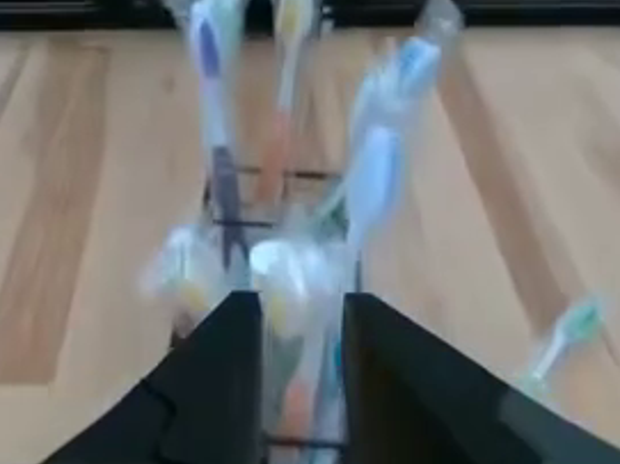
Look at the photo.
Query: camera to the surface at <149, 229> distance pls
Answer in a sentence.
Result: The depth is 480 millimeters.
Query: Identify whichever of the surface at <360, 188> and the surface at <131, 76> lies farther from the camera. Answer in a sentence.
Result: The surface at <131, 76>, it's more distant.
Query: Can you tell how far the surface at <595, 24> is from the camera? Tell me briefly.
Result: Depth: 728 millimeters.
Query: Is the surface at <85, 51> farther from the camera than the surface at <3, 273>, or is it the other way around? Answer in a sentence.
Result: It would be the surface at <85, 51>.
Query: In this image, is the surface at <94, 129> over 420 millimeters away from the camera?
Result: Yes
Query: For the log: distance between the surface at <595, 24> and the surface at <360, 188>? Answer in a sentence.
Result: My estimate is 574 millimeters.
